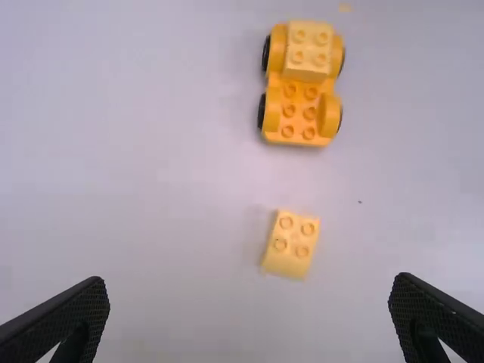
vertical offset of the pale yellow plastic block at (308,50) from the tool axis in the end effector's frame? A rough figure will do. It's 0.07 m up.
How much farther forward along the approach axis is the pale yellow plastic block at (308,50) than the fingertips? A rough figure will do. 0.16 m in the pointing direction.
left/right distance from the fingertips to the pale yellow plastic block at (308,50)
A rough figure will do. 0.04 m to the right.
